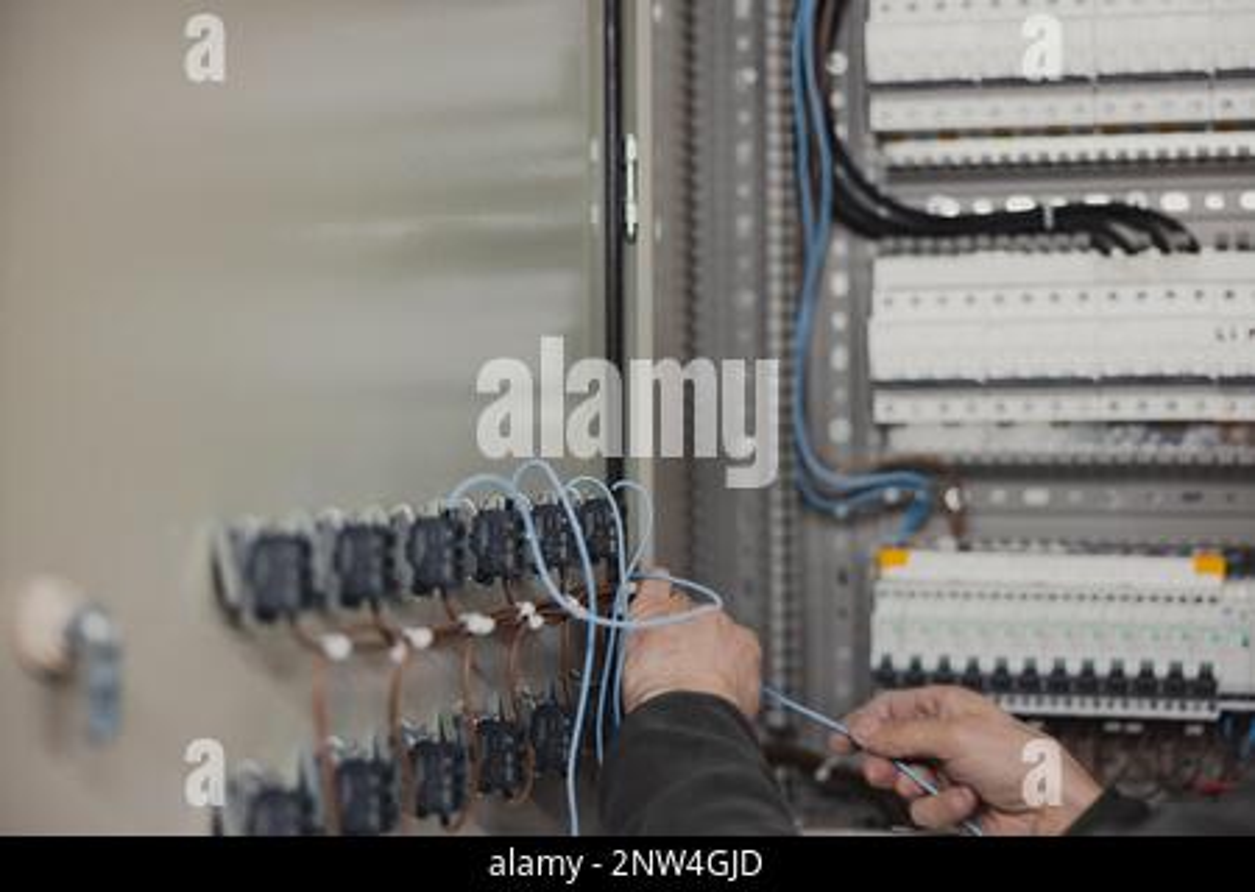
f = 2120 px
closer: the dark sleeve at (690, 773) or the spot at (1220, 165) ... The dark sleeve at (690, 773)
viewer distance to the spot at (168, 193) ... 1.14 m
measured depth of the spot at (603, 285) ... 1.69 m
